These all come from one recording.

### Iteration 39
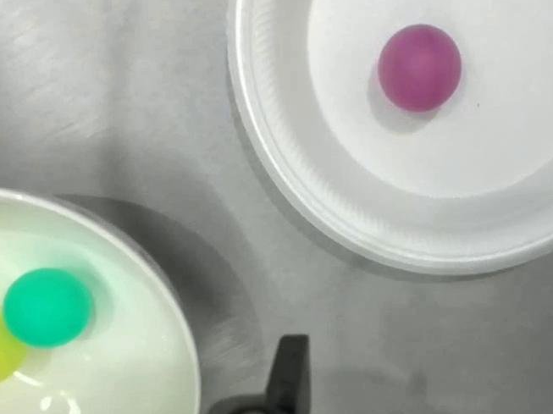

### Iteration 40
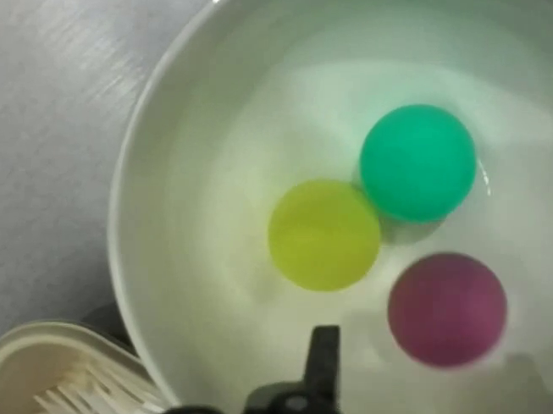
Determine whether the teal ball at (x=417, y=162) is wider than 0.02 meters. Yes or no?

Yes.

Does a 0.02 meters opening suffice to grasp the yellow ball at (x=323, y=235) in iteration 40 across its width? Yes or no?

No.

